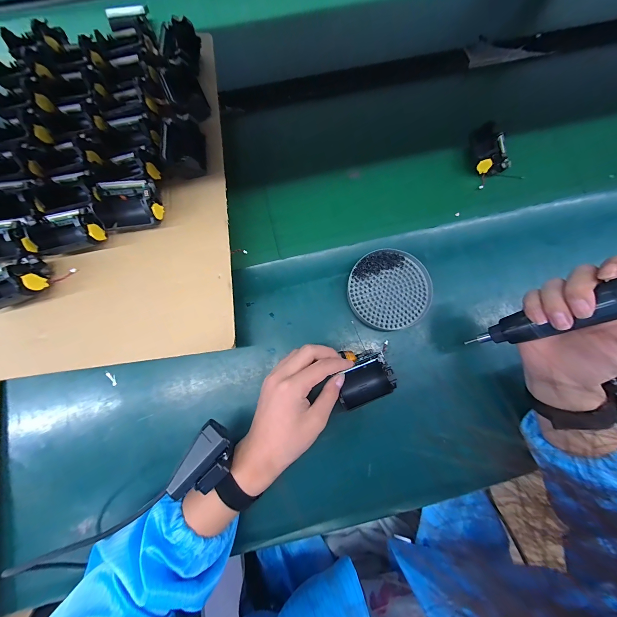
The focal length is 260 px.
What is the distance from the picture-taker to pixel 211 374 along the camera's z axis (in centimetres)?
35.6

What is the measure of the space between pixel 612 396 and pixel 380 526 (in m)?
0.340

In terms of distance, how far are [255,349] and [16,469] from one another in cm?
33.9

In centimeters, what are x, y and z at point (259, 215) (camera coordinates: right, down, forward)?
(-8.0, -15.0, 42.0)

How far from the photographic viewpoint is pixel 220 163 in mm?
372

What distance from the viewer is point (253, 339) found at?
36.4 cm

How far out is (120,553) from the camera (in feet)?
0.825

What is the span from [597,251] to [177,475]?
628mm

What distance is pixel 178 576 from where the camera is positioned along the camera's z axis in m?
0.241

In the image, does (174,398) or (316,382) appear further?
(174,398)

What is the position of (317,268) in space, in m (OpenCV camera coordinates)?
(0.013, -0.058, 0.382)

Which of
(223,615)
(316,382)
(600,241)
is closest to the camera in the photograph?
(316,382)

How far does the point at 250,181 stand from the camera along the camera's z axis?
1.423 feet

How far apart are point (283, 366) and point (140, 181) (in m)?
0.290

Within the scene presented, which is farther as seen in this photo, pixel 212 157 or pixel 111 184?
pixel 212 157

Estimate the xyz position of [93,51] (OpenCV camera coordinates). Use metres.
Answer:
(-0.302, -0.360, 0.364)

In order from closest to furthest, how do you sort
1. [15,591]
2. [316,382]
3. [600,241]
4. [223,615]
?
[316,382] → [15,591] → [600,241] → [223,615]

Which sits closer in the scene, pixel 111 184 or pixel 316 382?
pixel 316 382

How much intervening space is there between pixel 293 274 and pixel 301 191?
0.157m

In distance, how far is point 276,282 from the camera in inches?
14.97

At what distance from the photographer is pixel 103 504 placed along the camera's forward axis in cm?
34.1

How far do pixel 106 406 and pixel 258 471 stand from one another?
9.26 inches

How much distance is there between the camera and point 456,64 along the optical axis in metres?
0.494
